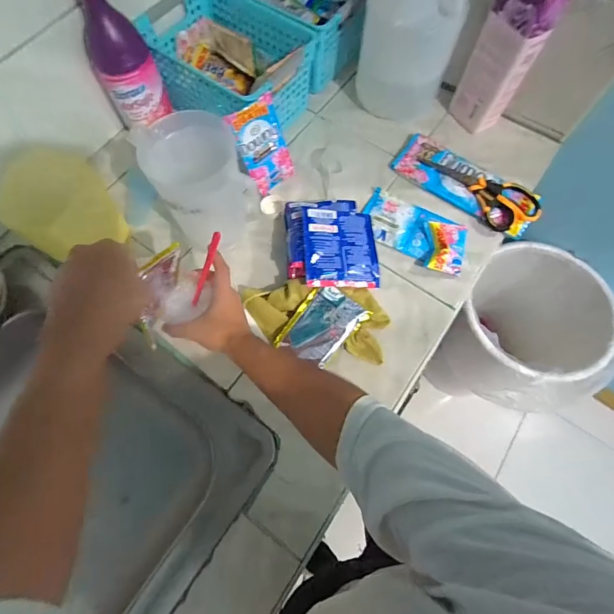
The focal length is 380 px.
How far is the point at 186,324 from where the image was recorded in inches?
17.54

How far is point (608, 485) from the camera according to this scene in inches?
50.46

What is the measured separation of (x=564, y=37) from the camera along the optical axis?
23.01 inches

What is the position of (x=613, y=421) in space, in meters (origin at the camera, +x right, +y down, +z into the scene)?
(0.969, 0.362, 1.242)

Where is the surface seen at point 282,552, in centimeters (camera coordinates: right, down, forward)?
(-3.0, 29.8, 47.1)

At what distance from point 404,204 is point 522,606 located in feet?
1.788

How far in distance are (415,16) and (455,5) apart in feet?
0.176

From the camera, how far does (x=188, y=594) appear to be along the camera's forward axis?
1.469ft

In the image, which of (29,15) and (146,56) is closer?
(29,15)

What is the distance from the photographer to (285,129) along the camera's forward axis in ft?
2.263

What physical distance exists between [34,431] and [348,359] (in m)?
0.378

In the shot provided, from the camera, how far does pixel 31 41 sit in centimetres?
49.8

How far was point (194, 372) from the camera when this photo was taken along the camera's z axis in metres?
0.534

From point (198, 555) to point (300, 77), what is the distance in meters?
0.715

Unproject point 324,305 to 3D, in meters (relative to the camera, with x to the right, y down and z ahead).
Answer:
(0.025, -0.003, 0.538)

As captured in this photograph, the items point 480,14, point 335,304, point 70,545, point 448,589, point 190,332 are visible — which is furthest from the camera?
point 480,14

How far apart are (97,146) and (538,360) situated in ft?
3.656

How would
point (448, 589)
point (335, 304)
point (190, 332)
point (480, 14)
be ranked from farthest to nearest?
point (480, 14)
point (335, 304)
point (190, 332)
point (448, 589)

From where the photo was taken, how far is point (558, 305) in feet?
2.939

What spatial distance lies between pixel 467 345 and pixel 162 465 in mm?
662

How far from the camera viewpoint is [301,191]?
645 millimetres

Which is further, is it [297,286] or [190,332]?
[297,286]

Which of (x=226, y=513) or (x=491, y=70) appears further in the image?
(x=491, y=70)
